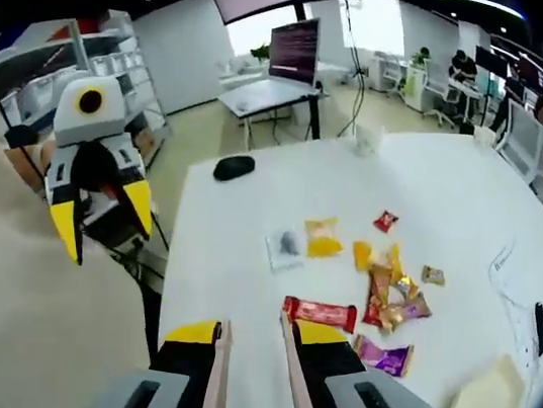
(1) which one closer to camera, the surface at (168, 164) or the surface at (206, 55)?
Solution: Looking at the surface at (168, 164) and the surface at (206, 55), what sits nearer the lens is the surface at (168, 164).
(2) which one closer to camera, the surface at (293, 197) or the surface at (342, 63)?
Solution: Looking at the surface at (293, 197) and the surface at (342, 63), what sits nearer the lens is the surface at (293, 197).
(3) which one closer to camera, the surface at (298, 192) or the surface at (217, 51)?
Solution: Looking at the surface at (298, 192) and the surface at (217, 51), what sits nearer the lens is the surface at (298, 192).
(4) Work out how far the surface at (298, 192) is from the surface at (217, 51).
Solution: The Euclidean distance from the surface at (298, 192) to the surface at (217, 51) measures 4.3m.
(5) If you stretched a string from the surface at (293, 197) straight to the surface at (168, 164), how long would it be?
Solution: As the crow flies, the surface at (293, 197) to the surface at (168, 164) is 2.3m.
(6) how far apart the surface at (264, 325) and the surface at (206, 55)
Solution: The actual distance between the surface at (264, 325) and the surface at (206, 55) is close to 4.6m.
